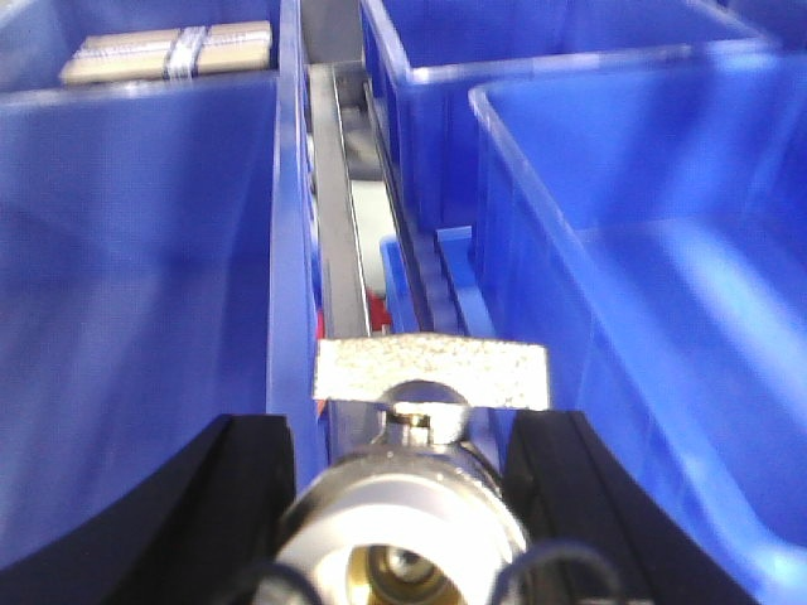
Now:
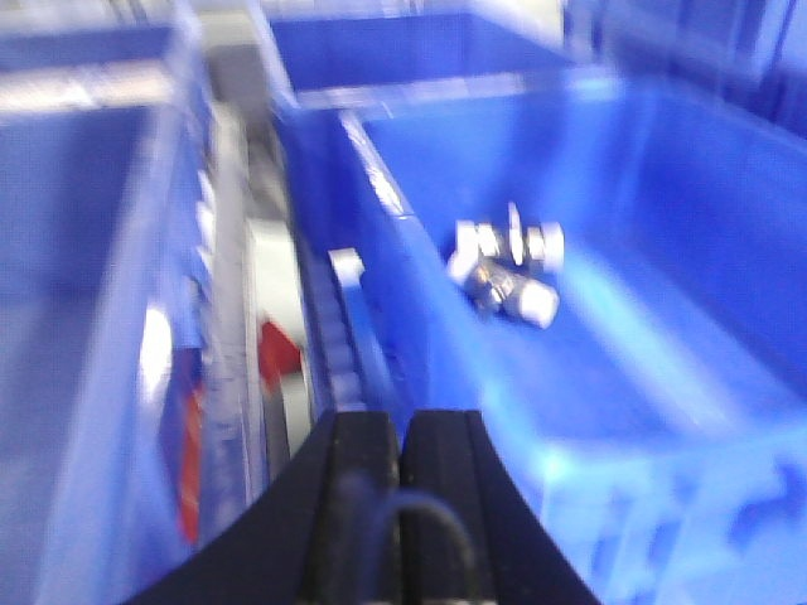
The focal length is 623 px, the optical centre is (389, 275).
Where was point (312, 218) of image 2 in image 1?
[422, 194]
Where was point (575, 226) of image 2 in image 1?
[705, 208]
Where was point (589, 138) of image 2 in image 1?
[733, 116]
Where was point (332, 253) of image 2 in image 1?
[440, 231]
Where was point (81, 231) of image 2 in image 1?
[198, 204]
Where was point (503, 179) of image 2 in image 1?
[632, 159]
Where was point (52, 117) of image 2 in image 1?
[175, 92]
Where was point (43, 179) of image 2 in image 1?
[164, 154]
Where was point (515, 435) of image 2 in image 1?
[725, 523]
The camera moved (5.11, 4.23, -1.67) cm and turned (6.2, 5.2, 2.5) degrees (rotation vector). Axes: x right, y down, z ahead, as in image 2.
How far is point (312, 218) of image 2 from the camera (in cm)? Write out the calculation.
Match in image 1: (422, 194)
Lens distortion: small
Corrected for the turn = (422, 194) rotated by (-6.2, -5.2, -2.5) degrees = (363, 262)
Shift in x = 363 - 312 = 51 px
Pixels from centre = 363 - 389 = -26 px
Depth = (focal length * move right - pixels from centre * move ahead) / shift = (623 * 5.11 - (-26) * (-1.67)) / 51 = (3183.53 - 43.42) / 51 = 3140.11 / 51 = 61.6 cm
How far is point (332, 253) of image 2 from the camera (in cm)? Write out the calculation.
Match in image 1: (440, 231)
Lens distortion: small
Corrected for the turn = (440, 231) rotated by (-6.2, -5.2, -2.5) degrees = (383, 298)
Shift in x = 383 - 332 = 51 px
Pixels from centre = 383 - 389 = -6 px
Depth = (focal length * move right - pixels from centre * move ahead) / shift = (623 * 5.11 - (-6) * (-1.67)) / 51 = (3183.53 - 10.02) / 51 = 3173.51 / 51 = 62.2 cm
